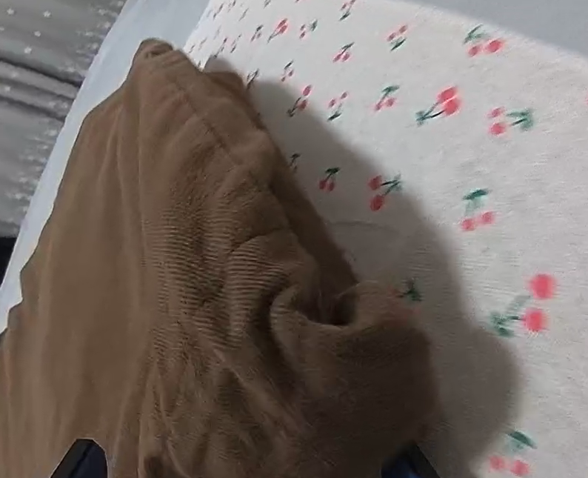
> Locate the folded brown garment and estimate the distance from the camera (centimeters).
<212, 309>, 12 cm
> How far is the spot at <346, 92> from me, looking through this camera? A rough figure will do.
23 cm.
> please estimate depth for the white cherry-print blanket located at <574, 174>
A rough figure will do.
13 cm.
